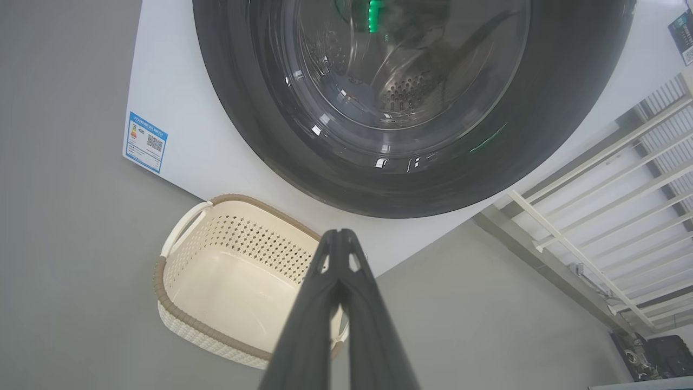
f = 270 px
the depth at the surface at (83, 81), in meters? About 0.520 meters.
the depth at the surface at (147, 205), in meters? About 0.461 meters.
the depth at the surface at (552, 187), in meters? About 1.314 meters.
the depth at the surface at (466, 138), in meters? About 0.344 meters.
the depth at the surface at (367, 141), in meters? About 0.391 meters.
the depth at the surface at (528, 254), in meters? About 1.410 meters.
